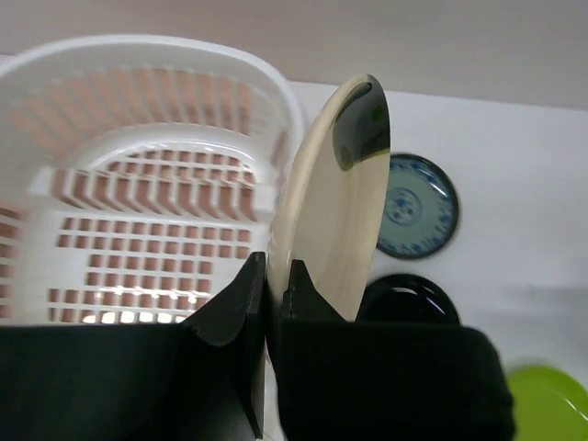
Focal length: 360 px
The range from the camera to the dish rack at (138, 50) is 34 cm.
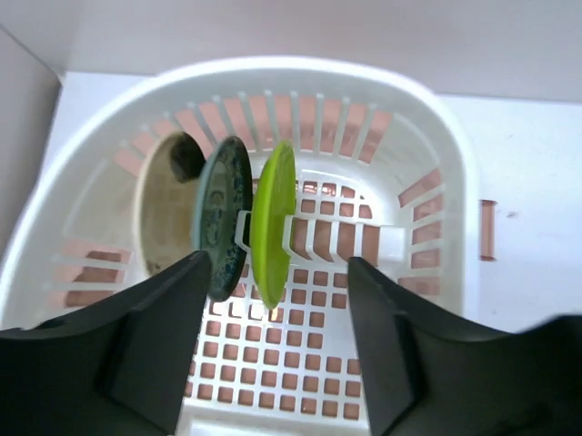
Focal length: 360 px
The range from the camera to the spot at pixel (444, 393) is 6 cm.
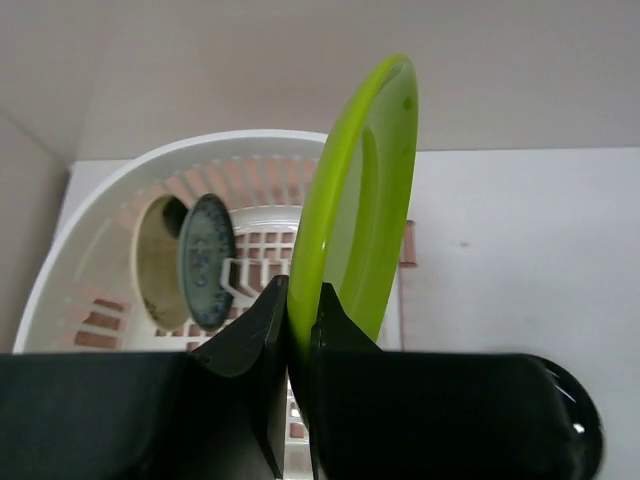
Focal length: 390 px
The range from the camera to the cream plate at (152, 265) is 40 cm.
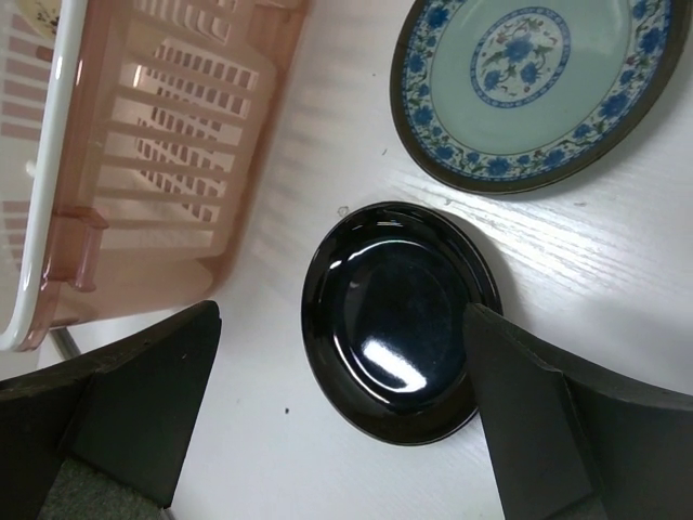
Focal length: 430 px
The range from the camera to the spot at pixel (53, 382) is 8 cm.
